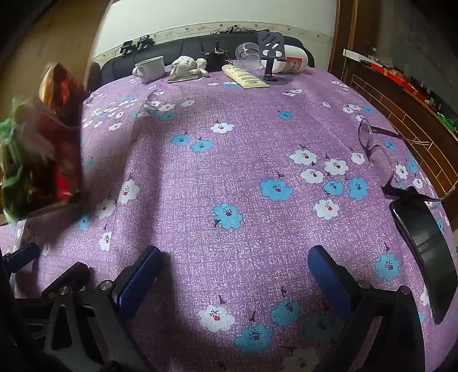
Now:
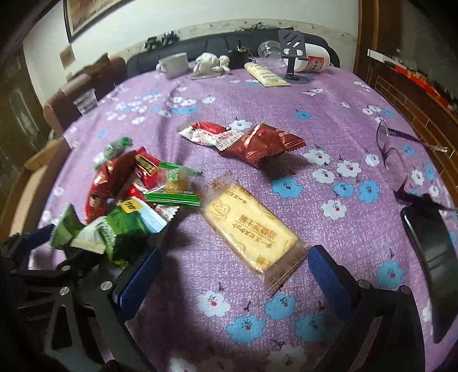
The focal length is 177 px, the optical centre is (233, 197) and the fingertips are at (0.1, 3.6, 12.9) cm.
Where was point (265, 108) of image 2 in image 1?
[246, 109]
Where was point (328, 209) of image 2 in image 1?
[321, 209]
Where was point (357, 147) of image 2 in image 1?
[342, 146]
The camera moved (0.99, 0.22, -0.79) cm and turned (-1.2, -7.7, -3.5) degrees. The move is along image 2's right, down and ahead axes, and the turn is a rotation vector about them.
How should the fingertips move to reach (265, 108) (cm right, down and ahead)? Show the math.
Same point in image 1: (246, 109)
Lens distortion: too large to triangulate
Depth by eye ~ 22.6 cm
Right of the camera ~ 4.5 cm
Down from the camera ~ -12.7 cm
From the fingertips = (right, down, depth) - fingertips = (4.5, -12.7, 22.6) - (0.1, 3.6, 12.9) = (4.4, -16.3, 9.7) cm
Between the fingers? no
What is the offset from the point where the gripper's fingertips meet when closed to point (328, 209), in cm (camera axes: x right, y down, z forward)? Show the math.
Same point in image 1: (321, 209)
Lens distortion: too large to triangulate
Depth by eye ~ 12.6 cm
Right of the camera ~ 7.6 cm
Down from the camera ~ 1.0 cm
From the fingertips = (right, down, depth) - fingertips = (7.6, 1.0, 12.6) - (0.1, 3.6, 12.9) = (7.5, -2.6, -0.3) cm
Between the fingers? no
